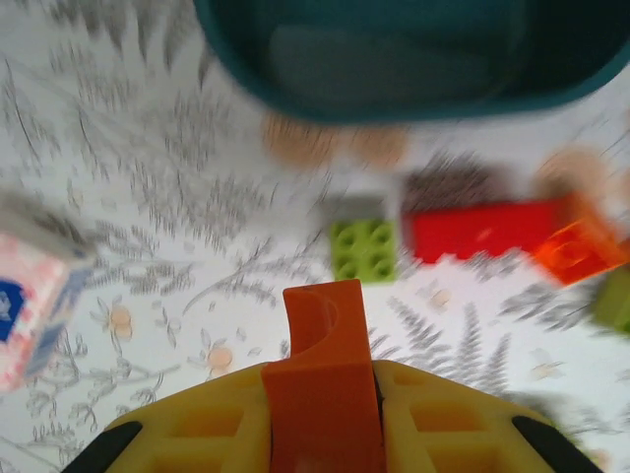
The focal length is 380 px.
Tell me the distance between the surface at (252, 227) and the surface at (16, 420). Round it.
17 cm
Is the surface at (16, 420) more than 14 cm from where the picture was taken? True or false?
true
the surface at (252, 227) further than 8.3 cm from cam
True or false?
true
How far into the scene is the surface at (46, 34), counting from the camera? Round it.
19 cm
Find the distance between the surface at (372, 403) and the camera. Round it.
7 cm
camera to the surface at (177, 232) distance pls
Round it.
20 cm
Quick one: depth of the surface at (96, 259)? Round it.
20 cm
